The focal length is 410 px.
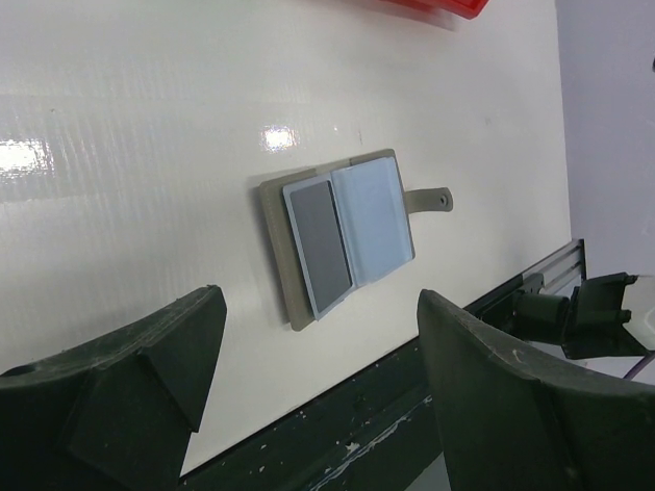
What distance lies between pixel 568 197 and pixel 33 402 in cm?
79.2

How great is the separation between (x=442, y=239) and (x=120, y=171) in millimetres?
312

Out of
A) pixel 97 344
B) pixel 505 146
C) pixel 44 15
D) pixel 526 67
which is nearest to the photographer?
pixel 97 344

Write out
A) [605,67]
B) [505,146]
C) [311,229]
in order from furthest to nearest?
[605,67], [505,146], [311,229]

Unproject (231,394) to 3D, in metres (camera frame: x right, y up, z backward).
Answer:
(-0.061, -0.096, -0.260)

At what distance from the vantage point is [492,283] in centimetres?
50.4

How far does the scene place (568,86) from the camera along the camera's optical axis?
0.69 m

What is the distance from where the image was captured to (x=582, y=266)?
0.75m

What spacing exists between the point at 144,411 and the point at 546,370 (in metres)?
0.08

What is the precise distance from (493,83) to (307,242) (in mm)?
368

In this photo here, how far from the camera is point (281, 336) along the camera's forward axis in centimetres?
28.6

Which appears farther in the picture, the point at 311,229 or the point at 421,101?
the point at 421,101

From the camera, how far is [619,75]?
638 mm

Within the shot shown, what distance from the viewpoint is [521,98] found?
55.7 cm

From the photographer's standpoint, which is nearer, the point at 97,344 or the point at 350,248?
the point at 97,344

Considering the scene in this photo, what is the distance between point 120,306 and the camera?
0.21m

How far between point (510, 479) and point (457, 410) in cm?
2.6

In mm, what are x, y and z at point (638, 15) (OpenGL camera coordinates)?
(469, 348, -607)

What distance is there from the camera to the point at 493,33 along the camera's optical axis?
500 mm

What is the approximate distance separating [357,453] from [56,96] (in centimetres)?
32.4

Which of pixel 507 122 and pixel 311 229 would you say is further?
pixel 507 122

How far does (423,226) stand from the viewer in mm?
401

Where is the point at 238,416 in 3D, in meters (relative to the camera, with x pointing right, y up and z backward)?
(-0.057, -0.111, -0.263)
